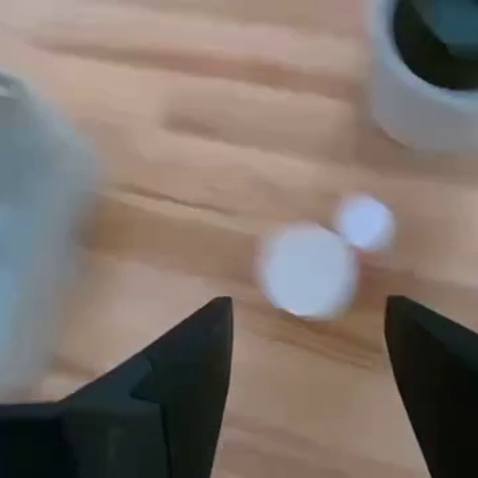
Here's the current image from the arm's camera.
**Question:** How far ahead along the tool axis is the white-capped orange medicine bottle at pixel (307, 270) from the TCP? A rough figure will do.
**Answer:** 10 centimetres

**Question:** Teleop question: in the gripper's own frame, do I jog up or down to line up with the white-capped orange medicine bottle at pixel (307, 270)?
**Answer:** down

